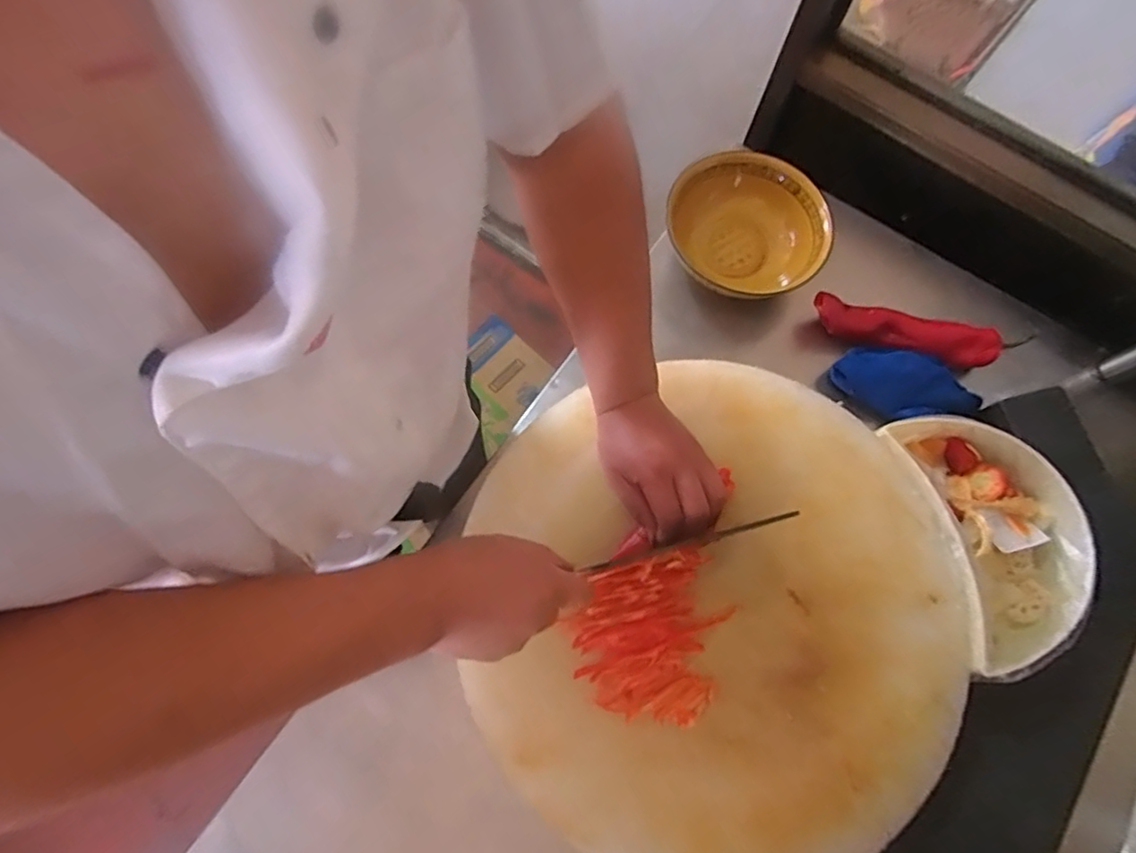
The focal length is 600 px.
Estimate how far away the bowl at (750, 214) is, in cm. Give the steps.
Opposite edges: (666, 225), (833, 226)
Real size ~ 19.7 cm
Size in the image = sqrt((833 - 666)**2 + (226 - 225)**2) = 167 px
Distance from the camera = focal length * real size / size in the image = 600 * 19.7 / 167 = 70.8 cm
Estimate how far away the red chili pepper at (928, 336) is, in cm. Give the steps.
Opposite edges: (814, 300), (1017, 345)
Real size ~ 23.4 cm
Size in the image = sqrt((1017 - 814)**2 + (345 - 300)**2) = 208 px
Distance from the camera = focal length * real size / size in the image = 600 * 23.4 / 208 = 67.5 cm
